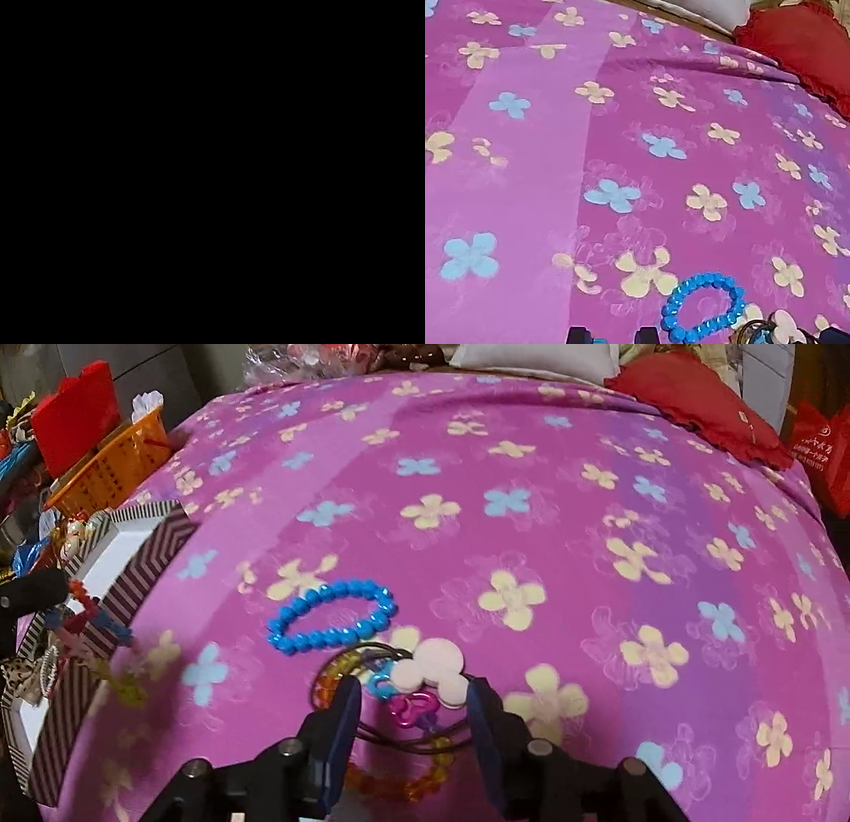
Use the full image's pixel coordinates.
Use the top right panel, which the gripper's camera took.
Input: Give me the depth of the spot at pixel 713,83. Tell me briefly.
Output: 21.3 inches, roughly.
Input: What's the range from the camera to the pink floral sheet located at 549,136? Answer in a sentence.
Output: That's 13.3 inches.
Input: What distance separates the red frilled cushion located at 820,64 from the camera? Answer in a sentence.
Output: It's about 28.7 inches away.
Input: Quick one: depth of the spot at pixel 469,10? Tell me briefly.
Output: Maybe 18.2 inches.
